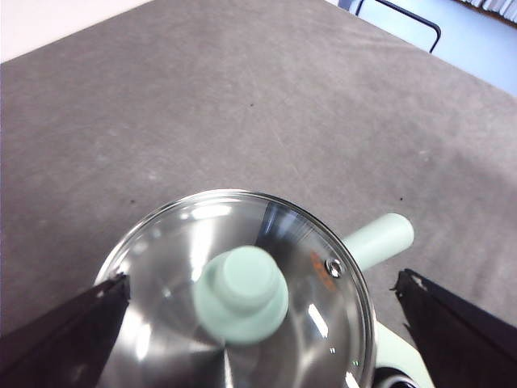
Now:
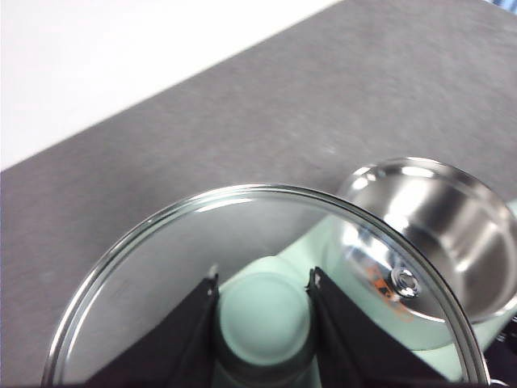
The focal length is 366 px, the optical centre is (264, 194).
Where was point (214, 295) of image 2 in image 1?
on the gripper
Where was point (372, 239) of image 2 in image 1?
moved
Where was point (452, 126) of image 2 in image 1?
[295, 135]
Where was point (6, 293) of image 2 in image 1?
out of view
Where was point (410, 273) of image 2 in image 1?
moved
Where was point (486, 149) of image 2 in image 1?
[330, 159]
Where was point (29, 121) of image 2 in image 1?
out of view
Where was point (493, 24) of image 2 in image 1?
[333, 23]
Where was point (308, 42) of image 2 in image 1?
[127, 40]
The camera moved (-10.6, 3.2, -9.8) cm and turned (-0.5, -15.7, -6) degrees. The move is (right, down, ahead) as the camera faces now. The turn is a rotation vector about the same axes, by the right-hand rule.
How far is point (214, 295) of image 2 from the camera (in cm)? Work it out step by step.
In image 1: it moves with the camera, so can't triangulate
Depth ≈ 10.5 cm
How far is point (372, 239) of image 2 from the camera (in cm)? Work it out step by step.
In image 1: it moved, so can't triangulate
Depth ≈ 15.8 cm
